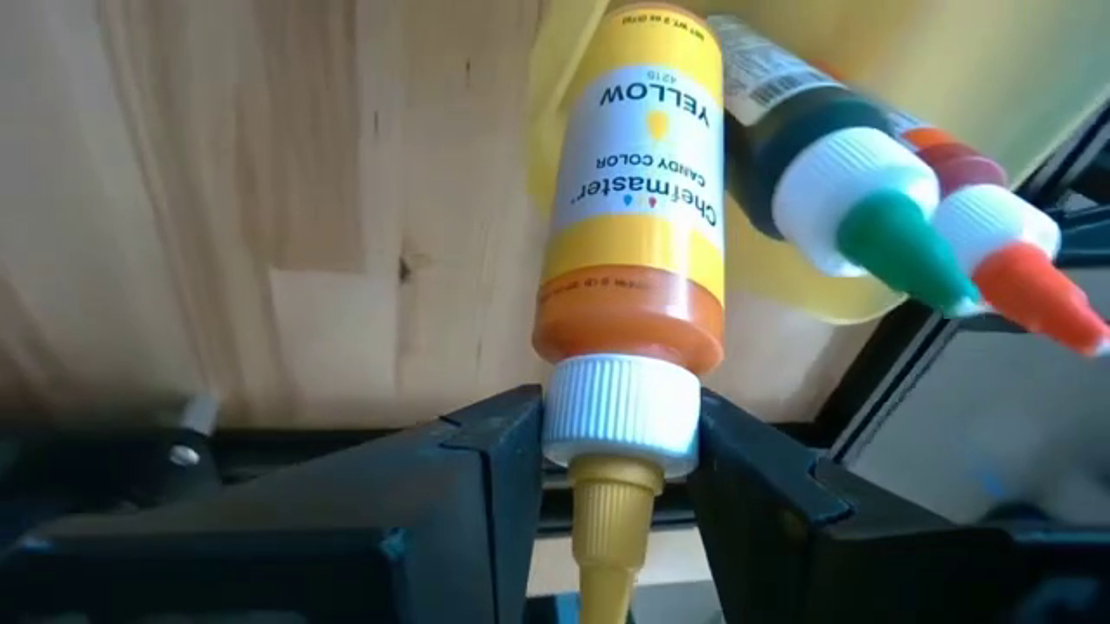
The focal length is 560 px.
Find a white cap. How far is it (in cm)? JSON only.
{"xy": [621, 408], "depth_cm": 8.5}
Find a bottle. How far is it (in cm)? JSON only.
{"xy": [630, 300], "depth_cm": 9.0}
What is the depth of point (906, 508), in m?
0.062
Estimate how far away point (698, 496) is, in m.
0.093
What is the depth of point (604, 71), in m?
0.113
